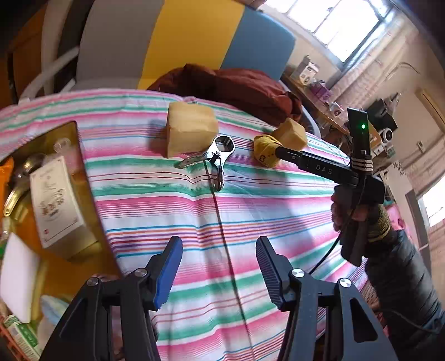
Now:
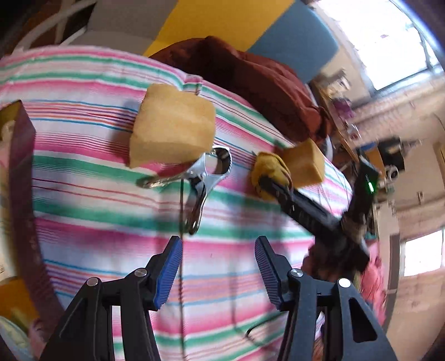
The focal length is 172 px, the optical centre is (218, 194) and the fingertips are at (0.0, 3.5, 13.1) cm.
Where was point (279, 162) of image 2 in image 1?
[271, 138]
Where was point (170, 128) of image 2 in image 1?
[191, 123]
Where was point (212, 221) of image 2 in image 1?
[232, 184]
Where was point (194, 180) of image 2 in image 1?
[212, 159]
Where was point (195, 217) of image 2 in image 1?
[219, 181]
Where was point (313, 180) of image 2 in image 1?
[300, 145]
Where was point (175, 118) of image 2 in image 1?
[191, 118]
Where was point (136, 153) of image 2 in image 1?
[173, 143]
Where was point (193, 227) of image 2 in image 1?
[220, 187]
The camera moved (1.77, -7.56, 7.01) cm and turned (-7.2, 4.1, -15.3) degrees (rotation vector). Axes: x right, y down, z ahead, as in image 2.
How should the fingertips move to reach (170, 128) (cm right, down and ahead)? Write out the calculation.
Same point in image 1: (191, 123)
Lens distortion: too large to triangulate
Depth by eye ≈ 12.8 cm
Right of the camera ≈ -3.9 cm
Down from the camera ≈ -5.3 cm
From the fingertips = (right, down, depth) - fingertips = (-3.9, -5.3, 12.8) - (0.0, 3.5, 13.1) = (-3.9, -8.8, -0.3) cm
Between the fingers? no
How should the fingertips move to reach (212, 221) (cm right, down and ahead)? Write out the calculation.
Same point in image 1: (232, 184)
Lens distortion: small
Corrected for the turn = (232, 184) rotated by (7.2, -4.1, 15.3) degrees = (225, 165)
Parallax in y = 165 - 221 = -56 px
Pixels from centre = 165 - 194 = -29 px
Depth = (focal length × move down - pixels from centre × move ahead) / parallax = (172 × (-7.56) - (-29) × 7.01) / (-56) = (-1300.32 - (-203.29)) / (-56) = -1097.03 / (-56) = 19.6 cm
Right of the camera = (x - centre x) × depth / focal length = (212 - 218) × 19.6 / 172 = -0.7 cm
Down from the camera = (y - centre y) × depth / focal length = (221 - 194) × 19.6 / 172 = 3.1 cm
From the fingertips = (right, down, depth) - fingertips = (-0.7, 3.1, 19.6) - (0.0, 3.5, 13.1) = (-0.7, -0.4, 6.5) cm
Between the fingers? no
